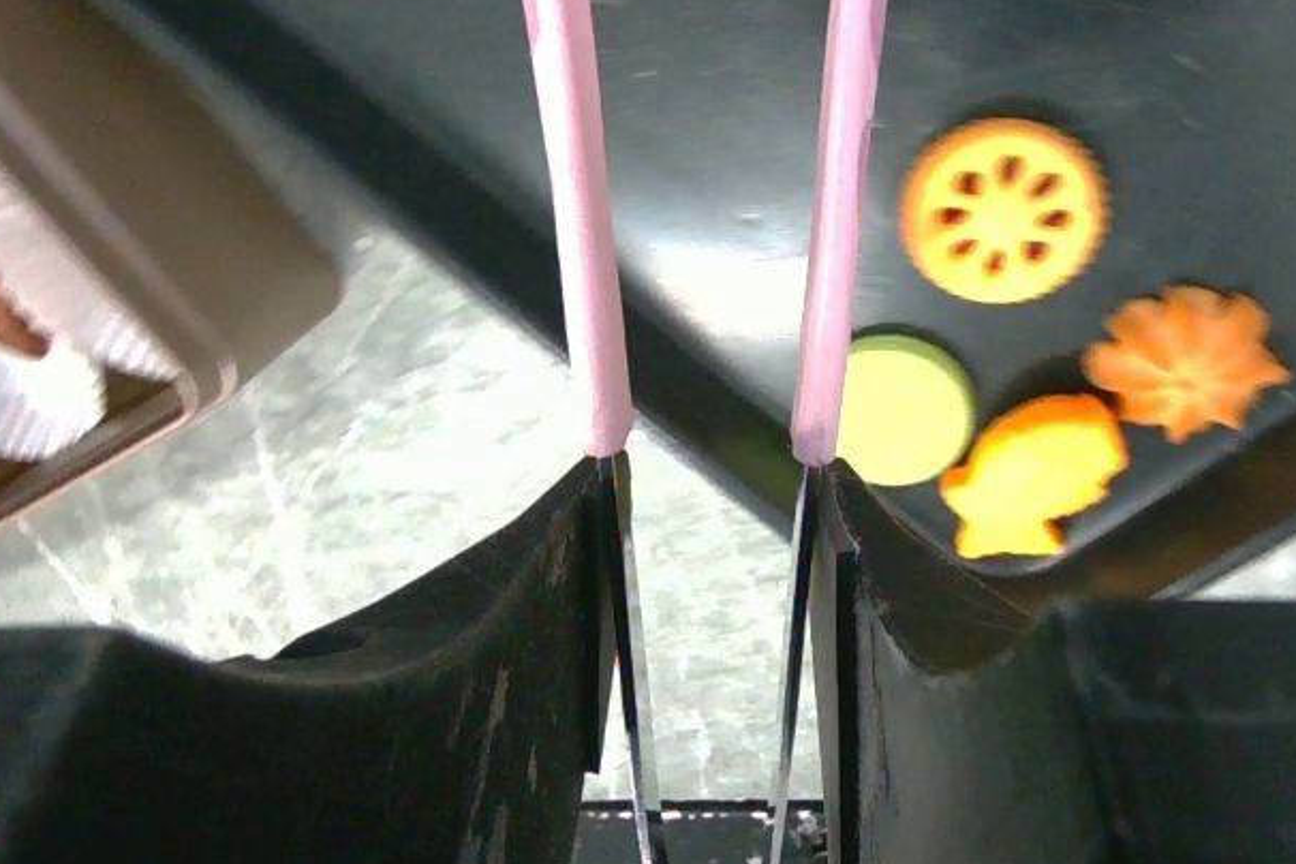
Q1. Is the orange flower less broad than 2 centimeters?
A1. no

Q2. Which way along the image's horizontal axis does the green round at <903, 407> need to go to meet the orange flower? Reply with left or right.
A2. right

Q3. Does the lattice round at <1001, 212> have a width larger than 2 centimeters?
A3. yes

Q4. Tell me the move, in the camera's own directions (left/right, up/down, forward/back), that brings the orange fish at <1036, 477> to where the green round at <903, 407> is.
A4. left 3.3 centimeters, up 1.8 centimeters, forward 0.8 centimeters

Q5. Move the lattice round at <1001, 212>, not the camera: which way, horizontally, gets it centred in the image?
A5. left

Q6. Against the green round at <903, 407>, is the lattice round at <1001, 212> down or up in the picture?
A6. up

